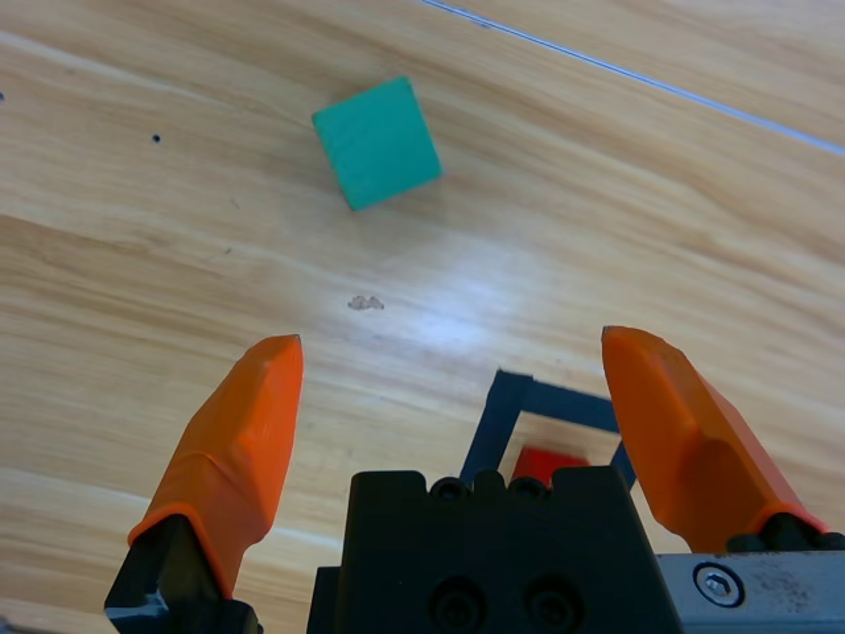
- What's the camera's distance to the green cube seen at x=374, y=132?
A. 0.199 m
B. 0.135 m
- A.
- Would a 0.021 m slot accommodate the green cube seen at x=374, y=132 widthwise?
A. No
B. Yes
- A.
